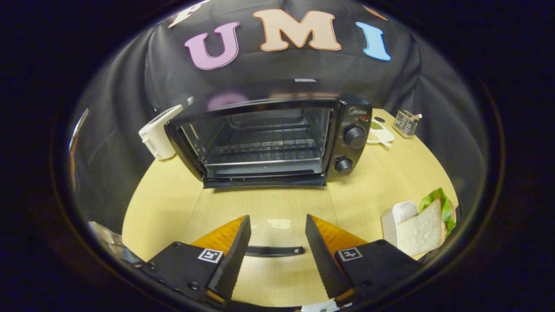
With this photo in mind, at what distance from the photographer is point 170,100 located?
0.552 m

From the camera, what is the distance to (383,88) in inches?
19.54

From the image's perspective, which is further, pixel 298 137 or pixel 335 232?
pixel 298 137

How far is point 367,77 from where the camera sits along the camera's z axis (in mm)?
470

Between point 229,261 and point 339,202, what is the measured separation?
0.250 meters

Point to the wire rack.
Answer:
(265, 145)

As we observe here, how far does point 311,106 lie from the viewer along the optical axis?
17.2 cm

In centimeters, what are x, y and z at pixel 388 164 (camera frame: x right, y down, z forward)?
(30.4, 1.0, 31.9)

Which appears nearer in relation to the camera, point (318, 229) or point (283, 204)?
point (318, 229)

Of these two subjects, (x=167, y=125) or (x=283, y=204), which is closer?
(x=167, y=125)

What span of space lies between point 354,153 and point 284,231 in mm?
199

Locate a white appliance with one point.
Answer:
(158, 131)

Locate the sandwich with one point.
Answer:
(426, 223)

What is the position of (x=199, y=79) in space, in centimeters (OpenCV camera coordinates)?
(-40.5, -46.6, 50.2)

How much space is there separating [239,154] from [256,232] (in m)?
0.206

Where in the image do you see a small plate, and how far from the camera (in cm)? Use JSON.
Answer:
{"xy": [380, 134], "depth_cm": 40.0}

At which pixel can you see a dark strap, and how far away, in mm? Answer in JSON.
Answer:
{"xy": [274, 251], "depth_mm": 187}

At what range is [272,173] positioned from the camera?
0.279 metres

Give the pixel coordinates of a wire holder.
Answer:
[404, 123]

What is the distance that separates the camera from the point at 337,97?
0.568ft

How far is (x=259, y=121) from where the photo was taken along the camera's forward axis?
427 millimetres

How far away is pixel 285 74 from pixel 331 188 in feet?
1.813

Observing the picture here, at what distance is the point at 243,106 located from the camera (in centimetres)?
17.1
